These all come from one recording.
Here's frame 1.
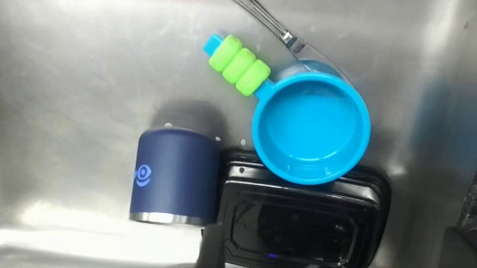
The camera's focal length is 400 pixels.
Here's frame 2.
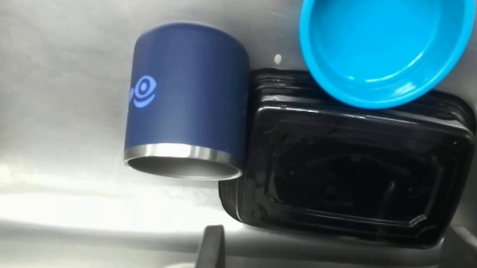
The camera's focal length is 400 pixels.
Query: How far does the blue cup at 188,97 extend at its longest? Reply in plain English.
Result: 12 centimetres end to end.
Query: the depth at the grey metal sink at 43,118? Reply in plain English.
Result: Roughly 36 centimetres.
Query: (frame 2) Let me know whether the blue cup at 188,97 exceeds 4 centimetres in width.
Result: Yes
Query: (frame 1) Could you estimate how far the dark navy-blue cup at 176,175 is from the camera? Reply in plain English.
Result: The dark navy-blue cup at 176,175 sits about 39 centimetres away.
